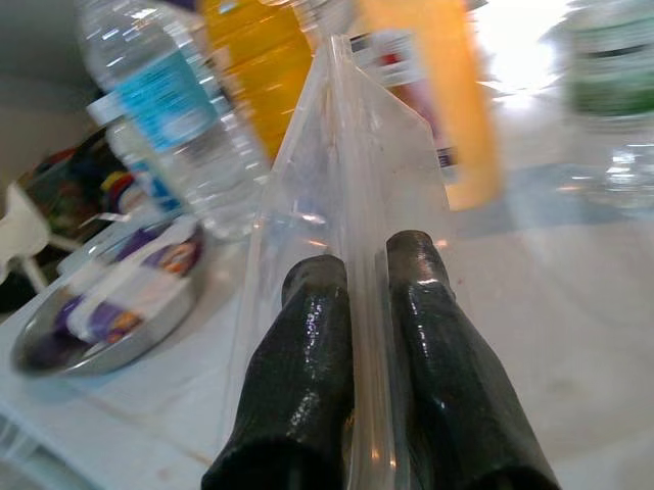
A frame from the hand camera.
I'd like to know the distance between pixel column 63, row 338 and pixel column 194, row 130. Measure in mm. Digits only.
195
More than 600 mm between the camera and pixel column 198, row 238? True or false?
false
What depth would a depth sensor at the camera report for pixel column 194, row 130, in mm? Digits only.
293
distance camera pixel column 337, row 283
Measure in mm. Digits only.
74
